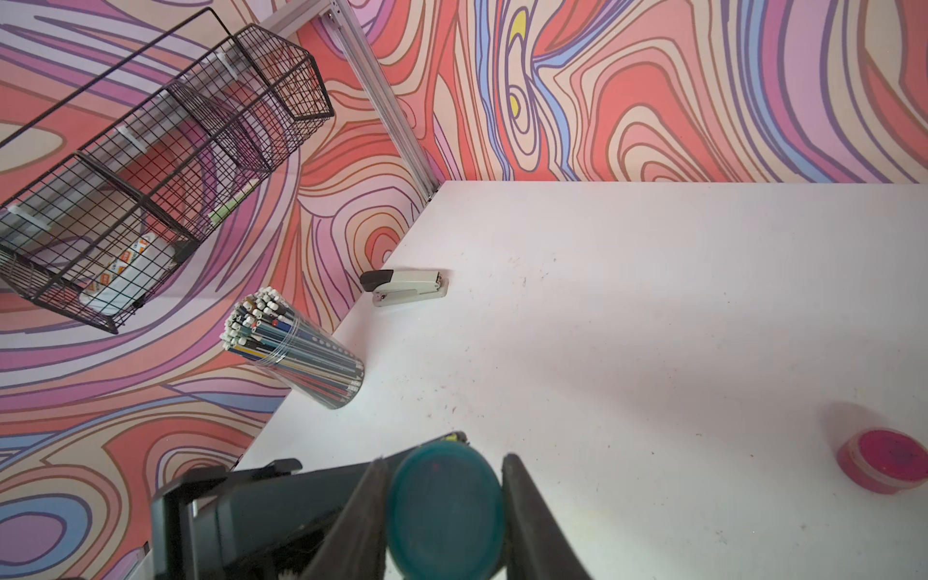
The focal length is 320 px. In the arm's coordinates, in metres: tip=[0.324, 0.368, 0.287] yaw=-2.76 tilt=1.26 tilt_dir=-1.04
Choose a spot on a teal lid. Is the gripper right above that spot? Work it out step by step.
Teal lid: at (446, 522)
Spot straight below the gripper: (450, 474)
Error right in the picture ≈ 0.001 m
Error up in the picture ≈ -0.011 m
Picture right, in the arm's axes = (cos(yaw), sin(yaw)) = (cos(-2.76), sin(-2.76)) = (-0.928, -0.372)
Picture up, in the arm's axes = (-sin(yaw), cos(yaw)) = (0.372, -0.928)
Move = error right * picture right + error up * picture up = 0.001 * (-0.928, -0.372) + (-0.011) * (0.372, -0.928) = (-0.005, 0.010) m
Target = tip + move = (0.324, 0.368) + (-0.005, 0.010) = (0.319, 0.378) m
Distance to move = sqrt((-0.005)^2 + 0.010^2) = 0.011 m
Lined up (within 0.02 m)? 0.011 < 0.02, so yes
